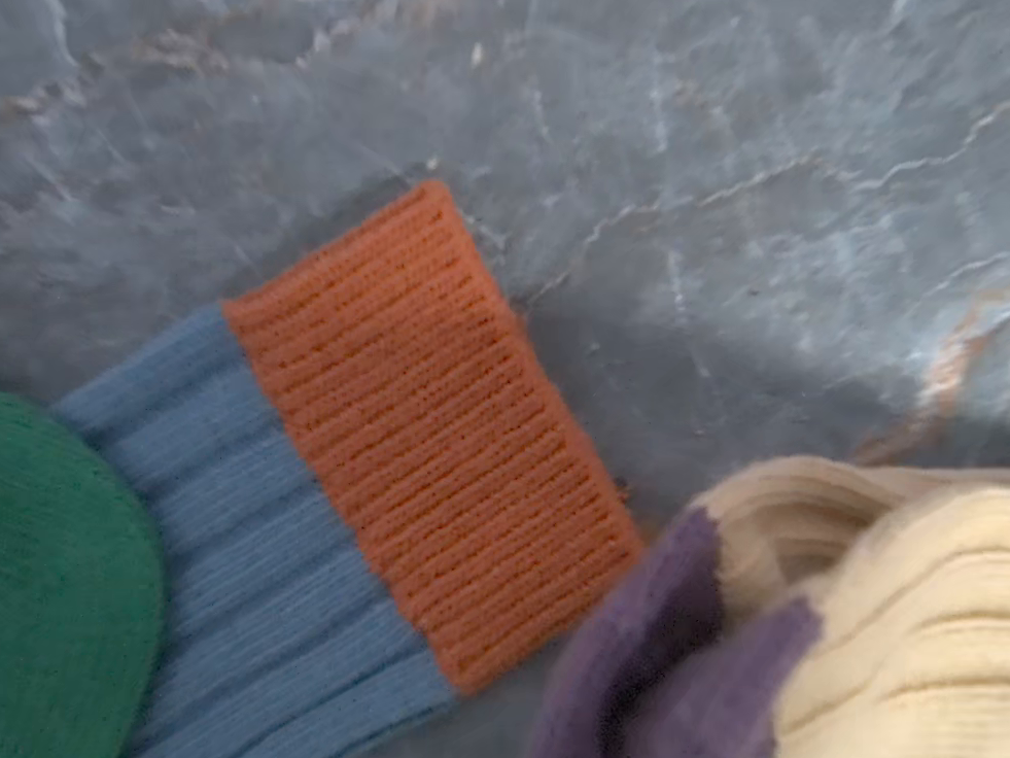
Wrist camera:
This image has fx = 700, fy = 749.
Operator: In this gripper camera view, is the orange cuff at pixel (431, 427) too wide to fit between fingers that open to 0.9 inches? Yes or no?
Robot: yes
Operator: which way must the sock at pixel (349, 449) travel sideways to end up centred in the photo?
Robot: right
